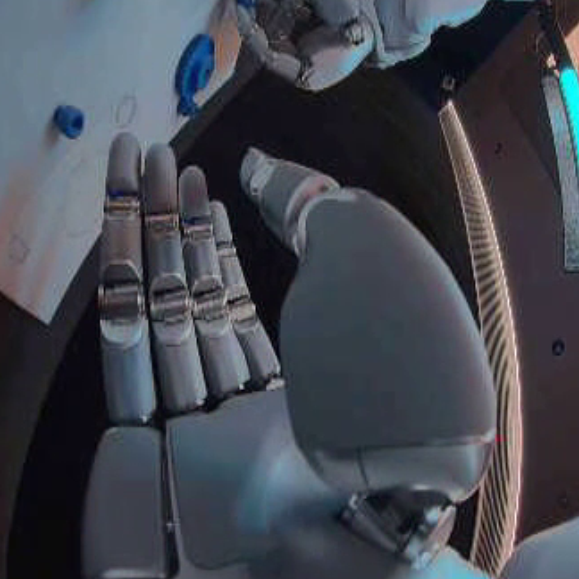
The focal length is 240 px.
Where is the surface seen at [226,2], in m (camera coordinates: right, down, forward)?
(-0.074, -0.256, 0.187)

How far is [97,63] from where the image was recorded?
0.300 feet

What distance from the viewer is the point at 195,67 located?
0.658 ft

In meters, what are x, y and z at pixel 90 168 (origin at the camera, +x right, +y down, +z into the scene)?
(-0.157, -0.070, 0.141)

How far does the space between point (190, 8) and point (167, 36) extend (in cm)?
3.3

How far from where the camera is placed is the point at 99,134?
0.132m

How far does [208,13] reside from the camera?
173mm

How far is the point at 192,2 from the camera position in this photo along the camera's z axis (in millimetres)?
139

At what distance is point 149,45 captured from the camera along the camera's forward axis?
0.421 ft

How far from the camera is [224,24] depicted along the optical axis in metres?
0.218

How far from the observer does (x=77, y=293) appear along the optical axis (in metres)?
0.225

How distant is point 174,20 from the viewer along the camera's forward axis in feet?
0.445

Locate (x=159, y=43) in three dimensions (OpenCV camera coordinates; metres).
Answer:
(-0.109, -0.158, 0.139)
